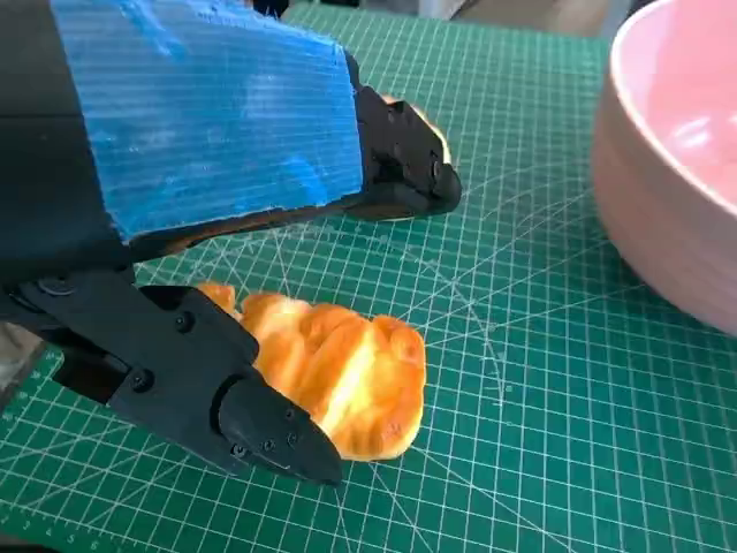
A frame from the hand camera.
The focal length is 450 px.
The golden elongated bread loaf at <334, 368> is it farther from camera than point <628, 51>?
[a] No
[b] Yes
a
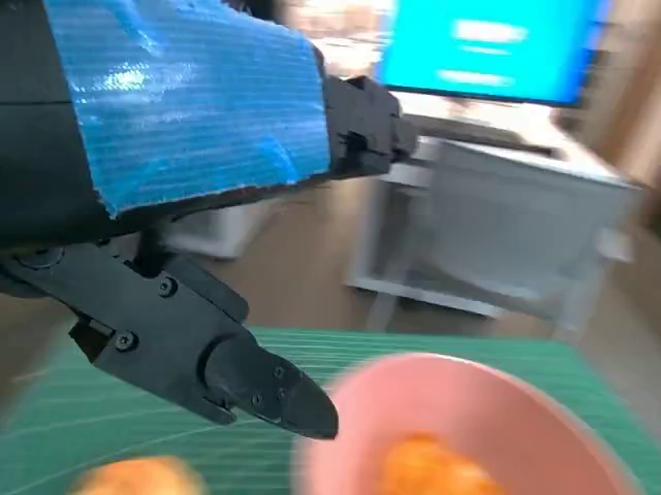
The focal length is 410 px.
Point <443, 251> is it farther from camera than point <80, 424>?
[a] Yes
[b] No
a
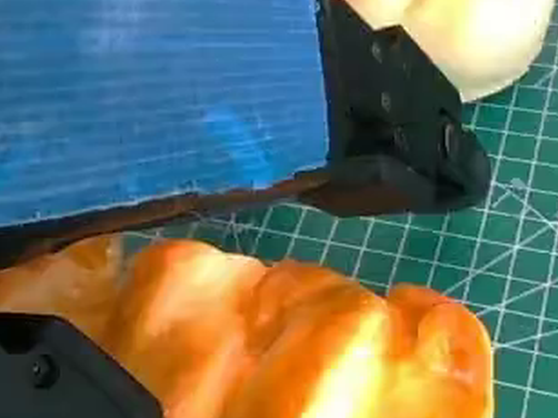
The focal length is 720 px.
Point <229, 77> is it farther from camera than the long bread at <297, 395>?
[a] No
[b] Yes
a
